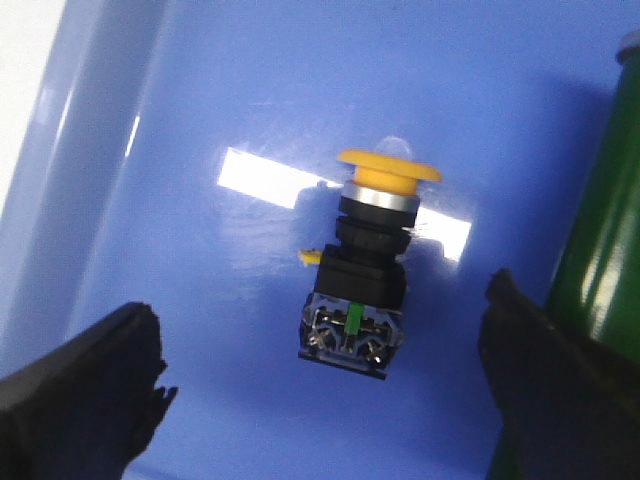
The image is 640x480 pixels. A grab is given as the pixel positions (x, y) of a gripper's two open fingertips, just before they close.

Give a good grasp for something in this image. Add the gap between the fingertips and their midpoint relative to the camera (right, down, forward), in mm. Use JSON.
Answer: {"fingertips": [[337, 144], [395, 378]], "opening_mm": 90, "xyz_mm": [17, 16, 185]}

